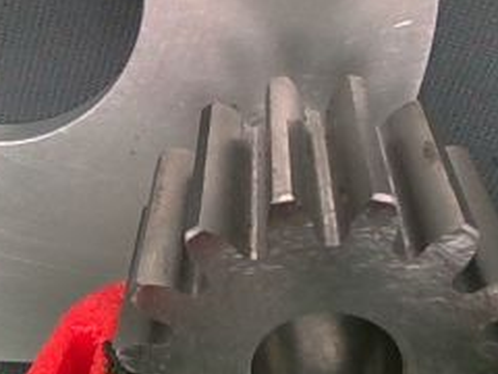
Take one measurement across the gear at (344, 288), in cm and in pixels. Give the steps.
Physical span ≈ 3.9 cm
Edges: (136, 373), (497, 226)
Span in pixels = √((497 - 136)² + (373 - 226)²) = 390 px
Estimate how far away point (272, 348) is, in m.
0.085
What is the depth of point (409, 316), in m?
0.075
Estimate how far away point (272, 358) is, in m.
0.085
